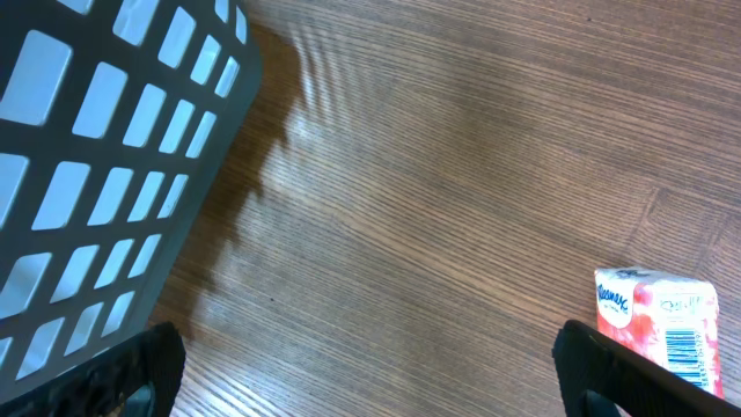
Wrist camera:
The gripper's remaining advance to be level with the barcode is 4.5 centimeters.
You point straight at the barcode after moving 13.5 centimeters right and 5.4 centimeters down.
Straight-line range from the fingertips to the crinkled red snack packet: 14.3 centimeters.
